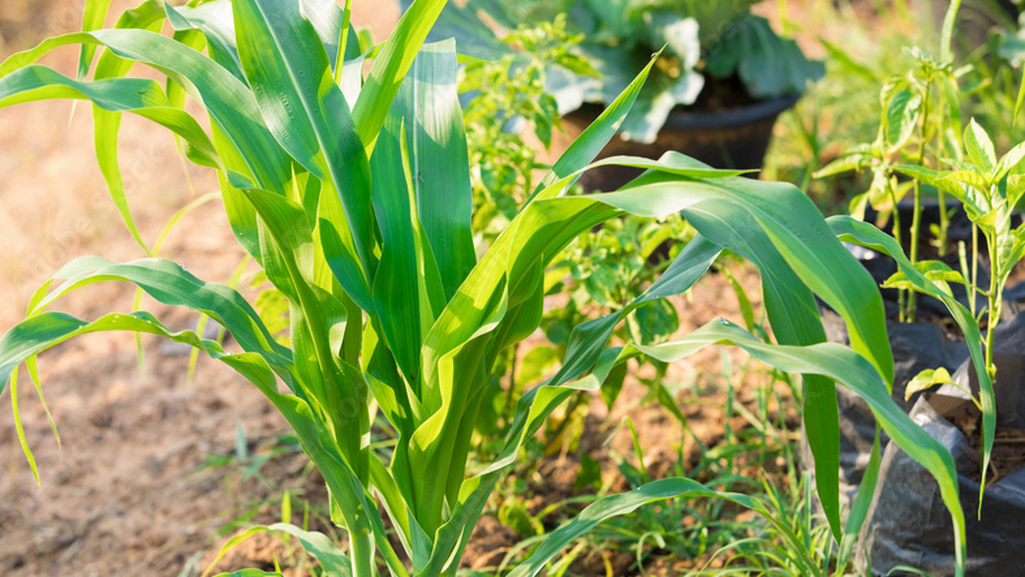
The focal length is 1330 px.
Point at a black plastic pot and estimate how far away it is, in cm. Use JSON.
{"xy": [692, 138], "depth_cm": 166.6}
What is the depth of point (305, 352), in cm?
101.5
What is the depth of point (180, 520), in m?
1.464
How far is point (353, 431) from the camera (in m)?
1.016
